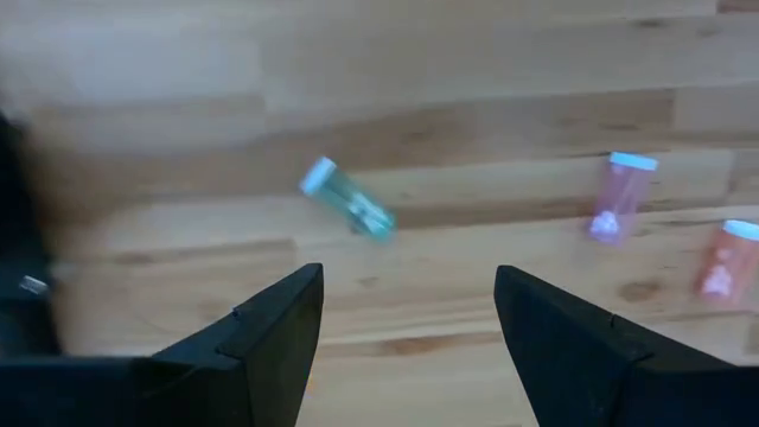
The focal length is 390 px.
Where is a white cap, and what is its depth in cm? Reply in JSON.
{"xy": [325, 166], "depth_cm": 26.2}
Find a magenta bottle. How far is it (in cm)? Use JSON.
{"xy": [631, 170], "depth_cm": 27.2}
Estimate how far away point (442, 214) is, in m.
0.28
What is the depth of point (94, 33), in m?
0.23
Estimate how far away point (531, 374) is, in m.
0.09
